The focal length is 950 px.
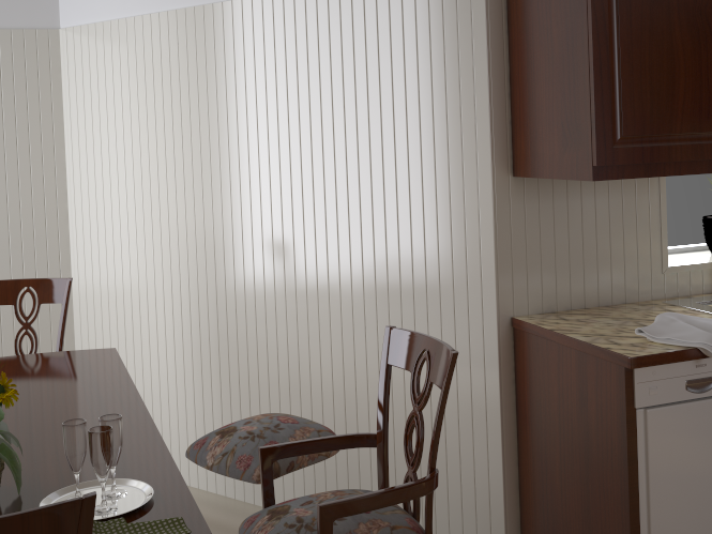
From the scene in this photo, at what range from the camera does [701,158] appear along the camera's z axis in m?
2.66

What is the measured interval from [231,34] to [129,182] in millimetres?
864

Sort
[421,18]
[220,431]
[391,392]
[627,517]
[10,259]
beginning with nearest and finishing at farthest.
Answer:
[627,517], [220,431], [421,18], [391,392], [10,259]

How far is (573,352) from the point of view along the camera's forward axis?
2.71 m

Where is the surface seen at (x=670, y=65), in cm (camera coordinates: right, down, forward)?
(88, -56, 259)

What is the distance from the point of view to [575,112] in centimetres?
261

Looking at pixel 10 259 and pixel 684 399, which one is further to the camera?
pixel 10 259

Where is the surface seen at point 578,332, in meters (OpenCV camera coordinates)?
(0.64, 0.19, 2.77)

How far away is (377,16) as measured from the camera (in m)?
3.13

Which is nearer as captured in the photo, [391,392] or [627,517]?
[627,517]

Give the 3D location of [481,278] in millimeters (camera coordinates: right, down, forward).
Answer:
(398, 35, 3025)

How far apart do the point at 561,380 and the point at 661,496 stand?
16.2 inches

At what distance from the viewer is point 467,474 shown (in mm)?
3162

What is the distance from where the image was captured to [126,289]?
4.12 metres

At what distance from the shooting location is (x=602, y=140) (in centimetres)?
254

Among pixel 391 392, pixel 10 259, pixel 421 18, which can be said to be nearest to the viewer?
pixel 421 18

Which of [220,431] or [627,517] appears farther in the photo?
[220,431]

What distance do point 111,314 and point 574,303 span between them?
6.87ft

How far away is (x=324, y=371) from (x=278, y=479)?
1.67 feet

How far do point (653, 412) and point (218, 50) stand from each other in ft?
6.83

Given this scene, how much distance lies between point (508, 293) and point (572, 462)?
0.54m

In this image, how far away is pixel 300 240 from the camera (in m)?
3.47

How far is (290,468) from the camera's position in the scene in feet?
8.62
